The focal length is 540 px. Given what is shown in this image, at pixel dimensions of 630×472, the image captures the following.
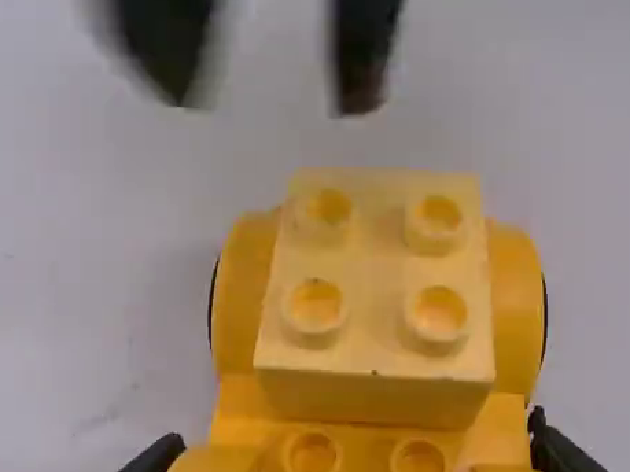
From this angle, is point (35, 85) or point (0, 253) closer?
point (0, 253)

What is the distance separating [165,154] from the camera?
0.161 meters

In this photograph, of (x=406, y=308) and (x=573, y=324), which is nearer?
(x=406, y=308)

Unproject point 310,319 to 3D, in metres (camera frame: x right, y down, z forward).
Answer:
(0.000, 0.012, 0.074)

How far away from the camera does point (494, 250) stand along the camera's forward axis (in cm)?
8.8

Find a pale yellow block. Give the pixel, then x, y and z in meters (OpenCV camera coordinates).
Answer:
[376,262], at (0.009, 0.004, 0.078)

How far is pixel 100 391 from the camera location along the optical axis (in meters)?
0.114

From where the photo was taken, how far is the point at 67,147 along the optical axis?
0.166 m

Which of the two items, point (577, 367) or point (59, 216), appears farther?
point (59, 216)

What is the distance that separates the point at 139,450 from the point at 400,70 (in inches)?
5.53

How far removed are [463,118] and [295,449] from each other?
12.1 cm

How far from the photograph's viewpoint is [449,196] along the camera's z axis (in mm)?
83

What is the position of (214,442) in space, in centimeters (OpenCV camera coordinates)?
(-1.5, 3.2, 8.2)

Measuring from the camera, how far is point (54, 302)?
0.130 m

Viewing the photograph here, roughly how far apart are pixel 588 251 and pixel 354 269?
0.266 feet

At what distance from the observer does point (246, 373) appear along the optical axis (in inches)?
3.46

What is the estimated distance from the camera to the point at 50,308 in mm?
129

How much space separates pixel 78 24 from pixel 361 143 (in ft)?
0.417
